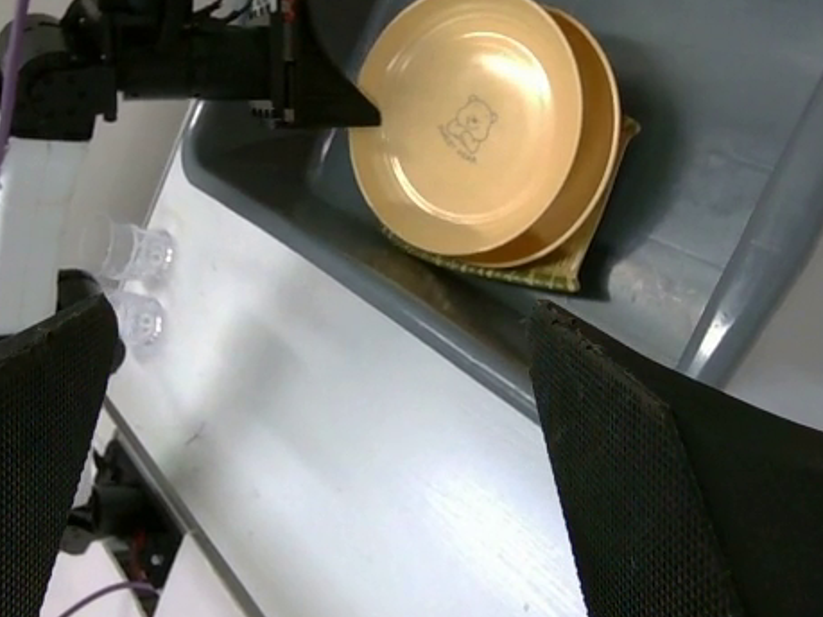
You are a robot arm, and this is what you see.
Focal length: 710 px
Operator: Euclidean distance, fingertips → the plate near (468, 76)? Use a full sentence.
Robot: The distance separating the plate near (468, 76) from the fingertips is 444 mm.
